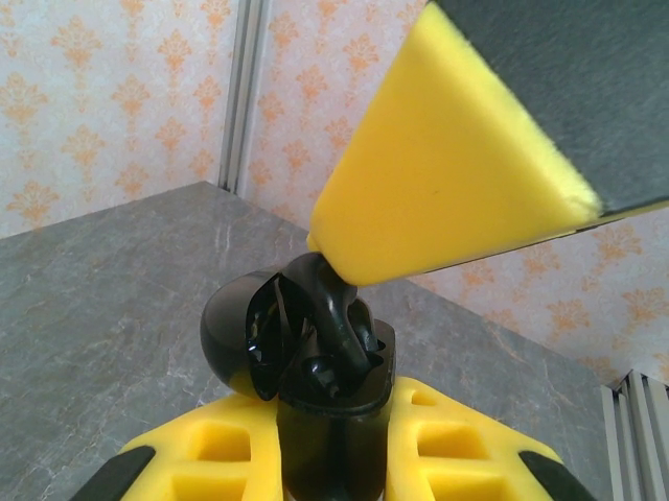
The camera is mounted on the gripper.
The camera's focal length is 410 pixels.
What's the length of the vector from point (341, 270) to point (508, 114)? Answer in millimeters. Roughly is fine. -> 35mm.
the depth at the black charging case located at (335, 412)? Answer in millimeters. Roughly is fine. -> 65mm.
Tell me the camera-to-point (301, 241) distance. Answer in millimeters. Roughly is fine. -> 660mm.
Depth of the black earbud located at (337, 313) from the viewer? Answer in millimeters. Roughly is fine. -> 77mm.
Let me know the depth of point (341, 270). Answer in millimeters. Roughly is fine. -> 71mm.
